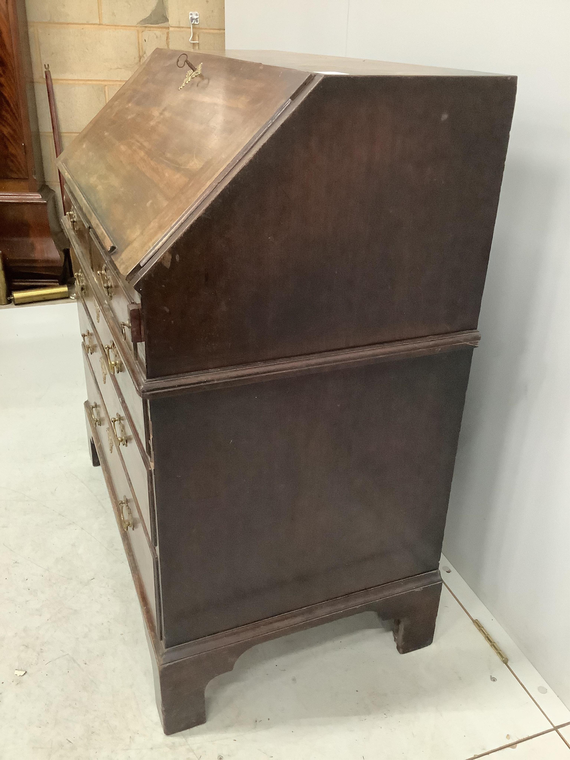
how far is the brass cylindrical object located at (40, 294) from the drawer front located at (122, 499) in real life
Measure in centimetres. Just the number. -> 129.1
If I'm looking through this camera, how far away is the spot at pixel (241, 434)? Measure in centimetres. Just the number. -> 143.1
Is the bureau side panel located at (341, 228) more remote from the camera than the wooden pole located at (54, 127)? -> no
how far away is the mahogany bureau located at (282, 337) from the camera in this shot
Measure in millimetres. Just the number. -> 1385
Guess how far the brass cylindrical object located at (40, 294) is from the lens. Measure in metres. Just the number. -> 2.875
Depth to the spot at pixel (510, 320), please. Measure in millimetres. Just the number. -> 1664
